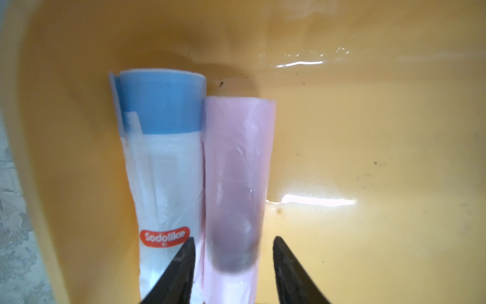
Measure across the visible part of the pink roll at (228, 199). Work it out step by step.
Real span ≈ 3.5 cm
Edges: (205, 199), (265, 201)
Apparent span = √((265 - 205)² + (201 - 199)²) = 60 px
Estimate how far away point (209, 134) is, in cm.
9.0
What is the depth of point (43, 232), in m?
0.07
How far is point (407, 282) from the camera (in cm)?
14.0
